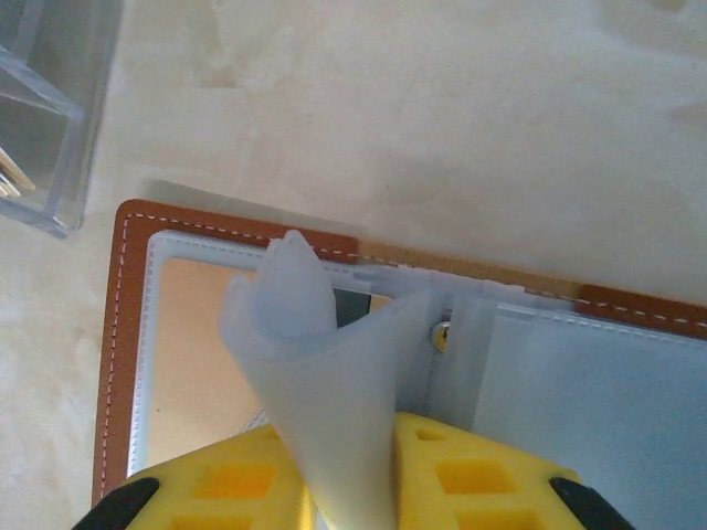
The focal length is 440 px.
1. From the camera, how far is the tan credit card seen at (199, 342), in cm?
9.9
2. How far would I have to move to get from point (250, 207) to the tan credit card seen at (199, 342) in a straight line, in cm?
3.3
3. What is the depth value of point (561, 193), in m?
0.082
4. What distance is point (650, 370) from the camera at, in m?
0.079
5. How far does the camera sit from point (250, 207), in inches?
4.0
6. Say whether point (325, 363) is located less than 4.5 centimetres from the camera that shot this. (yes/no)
No
